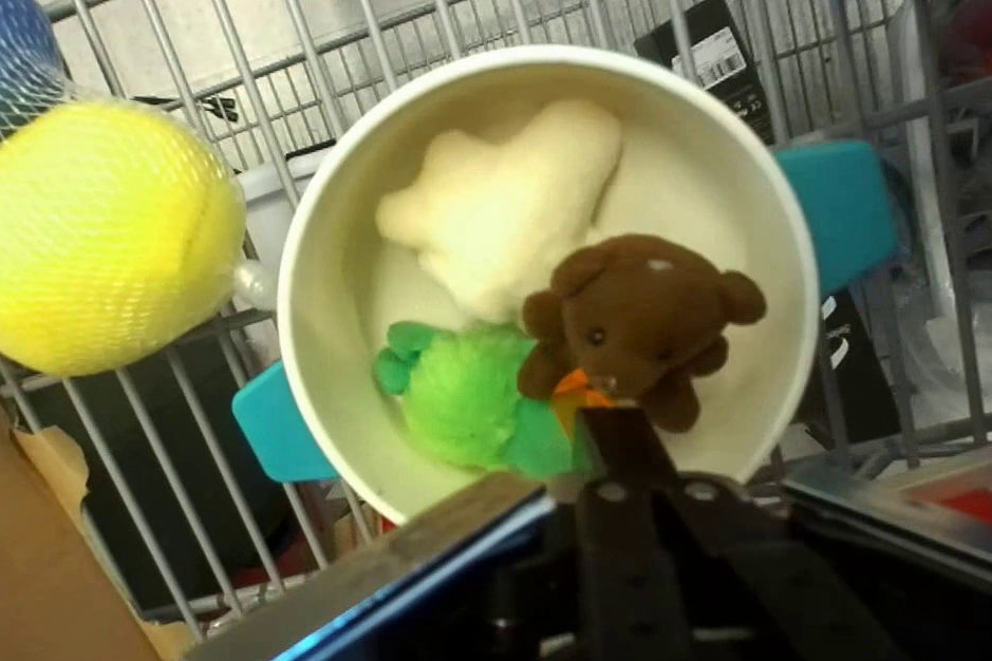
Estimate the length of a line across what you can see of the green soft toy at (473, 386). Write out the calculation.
Actual size ≈ 4.0 cm
Endpoints: (470, 467), (476, 328)
Size in the image = √((476 − 470)² + (467 − 328)²) = 139 px
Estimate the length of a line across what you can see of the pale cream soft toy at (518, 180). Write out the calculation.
Actual size ≈ 5.8 cm
Endpoints: (433, 277), (587, 102)
Size in the image = √((587 − 433)² + (277 − 102)²) = 233 px
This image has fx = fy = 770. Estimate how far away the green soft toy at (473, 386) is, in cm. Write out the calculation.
Distance from the camera = focal length × actual size ÷ size in the image = 770 × 4.0 ÷ 139 = 22.2 cm
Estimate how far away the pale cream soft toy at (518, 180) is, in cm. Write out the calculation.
Distance from the camera = focal length × actual size ÷ size in the image = 770 × 5.8 ÷ 233 = 19.2 cm
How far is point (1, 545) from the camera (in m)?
0.260
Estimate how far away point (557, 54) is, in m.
0.159
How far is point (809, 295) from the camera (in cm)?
16.6
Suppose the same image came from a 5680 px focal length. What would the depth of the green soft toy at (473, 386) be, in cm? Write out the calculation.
Distance from the camera = focal length × actual size ÷ size in the image = 5680 × 4.0 ÷ 139 = 163.5 cm
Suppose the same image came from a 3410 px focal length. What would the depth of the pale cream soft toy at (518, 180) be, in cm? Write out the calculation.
Distance from the camera = focal length × actual size ÷ size in the image = 3410 × 5.8 ÷ 233 = 84.9 cm
